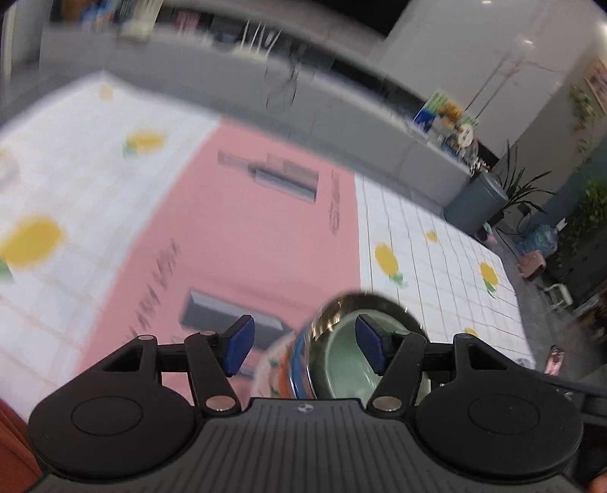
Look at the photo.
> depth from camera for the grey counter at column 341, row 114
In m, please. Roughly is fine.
Approx. 1.39 m
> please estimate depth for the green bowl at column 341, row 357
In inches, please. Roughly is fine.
Approx. 7 in
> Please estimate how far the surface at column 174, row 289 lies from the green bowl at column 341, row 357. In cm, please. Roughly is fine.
Approx. 19 cm
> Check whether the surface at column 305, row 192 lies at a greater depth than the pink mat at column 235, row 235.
Yes
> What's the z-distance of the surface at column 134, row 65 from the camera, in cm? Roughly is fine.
Approx. 118 cm
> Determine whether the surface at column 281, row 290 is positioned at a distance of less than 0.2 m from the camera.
No
